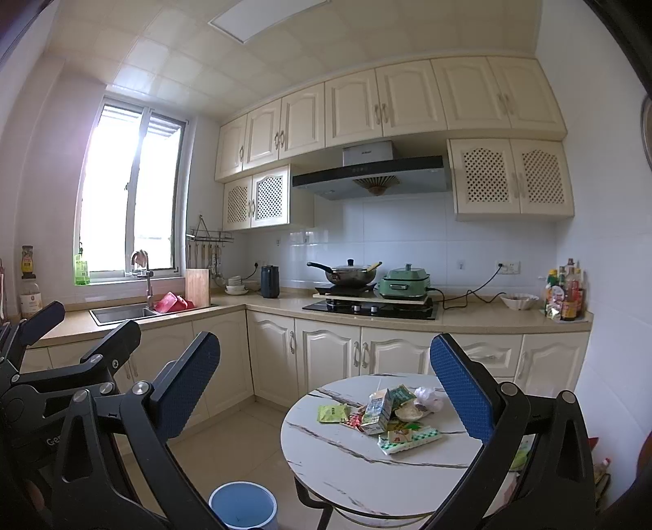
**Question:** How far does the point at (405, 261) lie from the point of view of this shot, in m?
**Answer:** 1.65 m

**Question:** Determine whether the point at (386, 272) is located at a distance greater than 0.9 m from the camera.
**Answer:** yes

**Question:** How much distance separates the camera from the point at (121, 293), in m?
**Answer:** 1.26 m

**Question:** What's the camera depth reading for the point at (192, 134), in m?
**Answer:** 1.82 m

